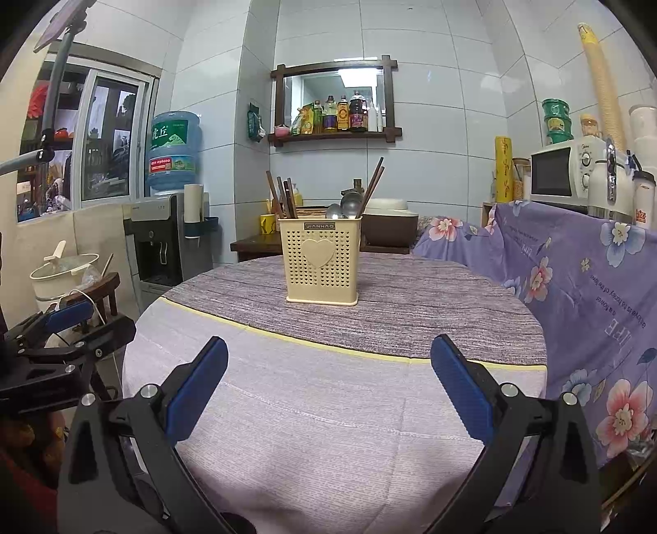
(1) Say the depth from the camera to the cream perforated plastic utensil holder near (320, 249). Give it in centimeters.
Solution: 43 cm
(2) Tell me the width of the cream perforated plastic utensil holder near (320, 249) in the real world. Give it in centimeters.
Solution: 13 cm
